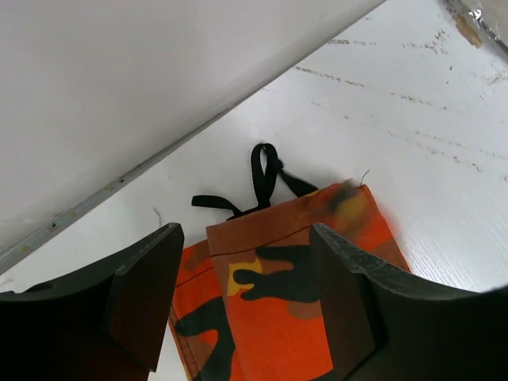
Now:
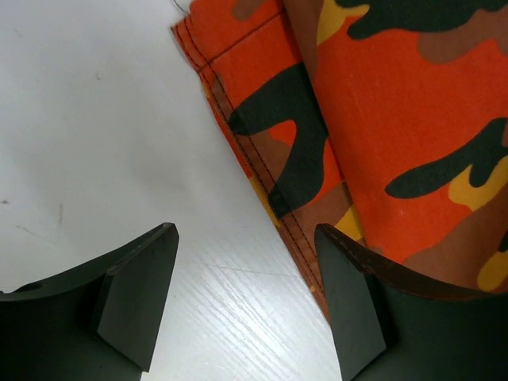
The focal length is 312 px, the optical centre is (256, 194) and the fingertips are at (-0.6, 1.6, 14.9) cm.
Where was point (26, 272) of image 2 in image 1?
out of view
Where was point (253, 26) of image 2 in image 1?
[195, 274]
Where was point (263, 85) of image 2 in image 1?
[199, 307]
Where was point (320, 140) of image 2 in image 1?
[231, 348]
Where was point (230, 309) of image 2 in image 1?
out of view
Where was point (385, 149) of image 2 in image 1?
[265, 367]
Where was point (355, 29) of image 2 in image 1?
[245, 295]
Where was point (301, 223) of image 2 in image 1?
out of view
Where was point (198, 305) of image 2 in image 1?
out of view
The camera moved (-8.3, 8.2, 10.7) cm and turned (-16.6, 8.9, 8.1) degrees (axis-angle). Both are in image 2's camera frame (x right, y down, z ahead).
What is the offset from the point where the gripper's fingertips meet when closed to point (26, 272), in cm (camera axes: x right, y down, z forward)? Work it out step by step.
Same point in image 1: out of view, so can't triangulate
Depth ≈ 18.1 cm
Right of the camera ≈ -13.5 cm
Down from the camera ≈ 4.6 cm
From the fingertips = (right, down, depth) − fingertips = (-13.5, 4.6, 18.1) − (-0.6, 1.6, 14.9) = (-12.9, 3.0, 3.2) cm
Between the fingers? no
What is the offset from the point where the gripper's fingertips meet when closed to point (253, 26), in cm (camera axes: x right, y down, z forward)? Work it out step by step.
Same point in image 1: (195, 274)
Lens distortion: small
Without the rotation = (195, 274) rotated by (16.6, -8.9, -8.1) degrees = (151, 195)
Disparity in y = 195 − 26 = 169 px
Pixels from centre = 195 − 194 = 1 px
Depth = (focal length × move down − pixels from centre × move ahead) ÷ disparity = (312 × 8.2 − 1 × 10.7) ÷ 169 = (2558.4 − 10.7) ÷ 169 = 2547.7 ÷ 169 = 15.1 cm
Right of the camera = (x − centre x) × depth ÷ focal length = (253 − 256) × 15.1 ÷ 312 = -0.1 cm
Down from the camera = (y − centre y) × depth ÷ focal length = (26 − 194) × 15.1 ÷ 312 = -8.1 cm
From the fingertips = (right, down, depth) − fingertips = (-0.1, -8.1, 15.1) − (-0.6, 1.6, 14.9) = (0.5, -9.7, 0.2) cm
Between the fingers? no
